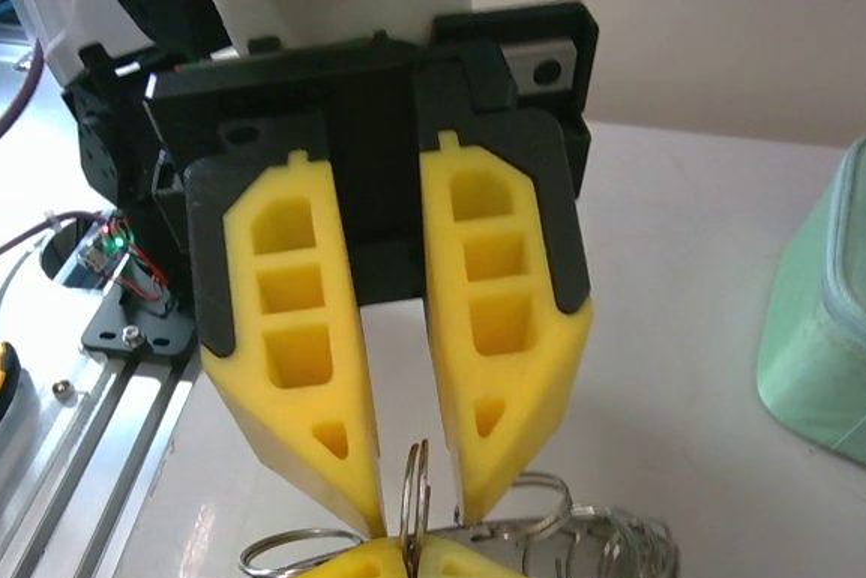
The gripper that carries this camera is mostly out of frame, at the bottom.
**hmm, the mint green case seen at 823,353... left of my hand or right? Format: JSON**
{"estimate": "right"}

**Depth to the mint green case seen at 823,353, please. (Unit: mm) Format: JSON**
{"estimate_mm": 320}

